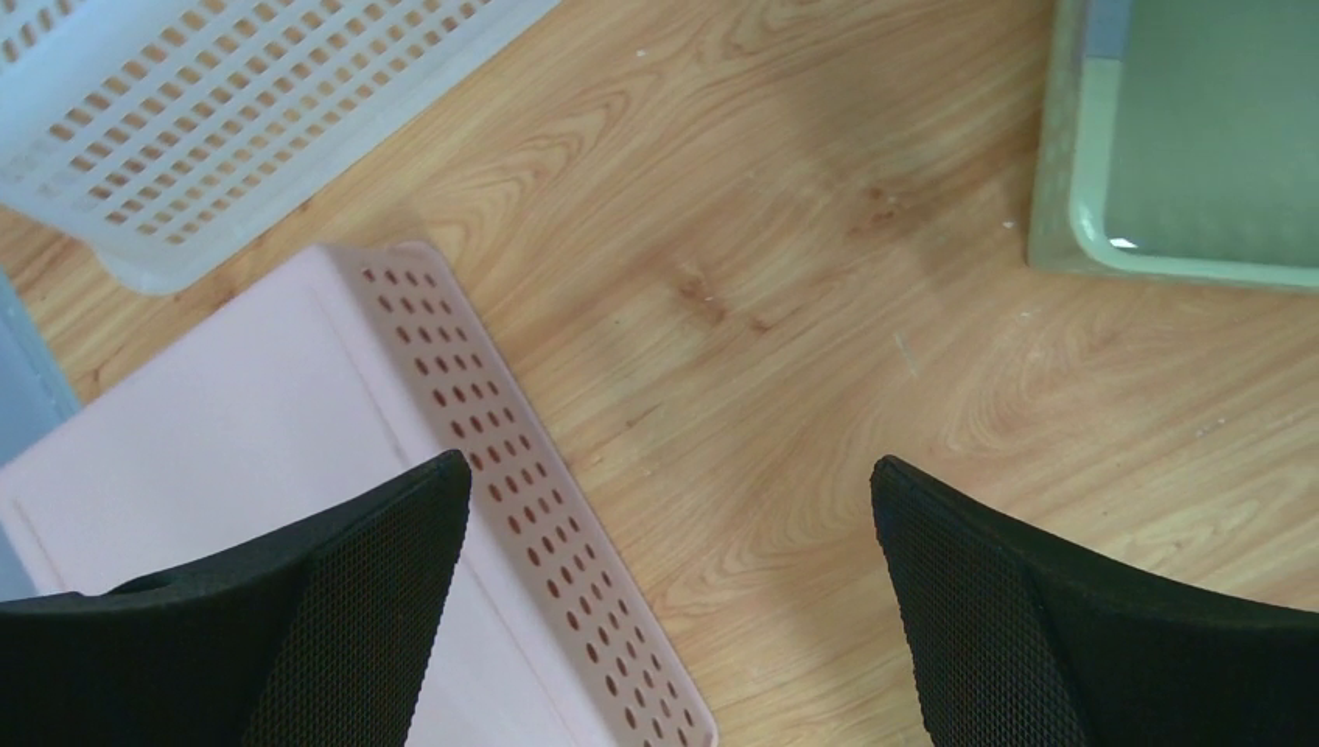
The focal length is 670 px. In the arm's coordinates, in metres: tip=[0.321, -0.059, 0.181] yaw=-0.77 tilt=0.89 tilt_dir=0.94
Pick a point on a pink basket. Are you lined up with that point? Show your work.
Pink basket: pixel (341, 377)
Where the gripper would land if it went straight down: (734, 422)
Gap right in the picture ≈ -0.140 m
Gap up in the picture ≈ 0.017 m
Picture right, in the arm's axes = (cos(yaw), sin(yaw)) = (cos(-0.77), sin(-0.77)) = (0.718, -0.696)
Picture up, in the arm's axes = (-sin(yaw), cos(yaw)) = (0.696, 0.718)
Move = gap right × picture right + gap up × picture up = -0.140 × (0.718, -0.696) + 0.017 × (0.696, 0.718) = (-0.089, 0.110) m
New position = tip + move = (0.321, -0.059) + (-0.089, 0.110) = (0.232, 0.051) m
Distance to move = √((-0.089)² + 0.110²) = 0.141 m
Lined up (within 0.02 m)? 0.141 ≥ 0.02, so no
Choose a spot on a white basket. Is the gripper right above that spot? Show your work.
White basket: pixel (190, 108)
Where the gripper would land if it went straight down: (734, 422)
Gap right in the picture ≈ -0.228 m
Gap up in the picture ≈ 0.130 m
Picture right, in the arm's axes = (cos(yaw), sin(yaw)) = (cos(-0.77), sin(-0.77)) = (0.718, -0.696)
Picture up, in the arm's axes = (-sin(yaw), cos(yaw)) = (0.696, 0.718)
Move = gap right × picture right + gap up × picture up = -0.228 × (0.718, -0.696) + 0.130 × (0.696, 0.718) = (-0.073, 0.252) m
New position = tip + move = (0.321, -0.059) + (-0.073, 0.252) = (0.248, 0.193) m
Distance to move = √((-0.073)² + 0.252²) = 0.262 m
Lined up (within 0.02 m)? 0.262 ≥ 0.02, so no
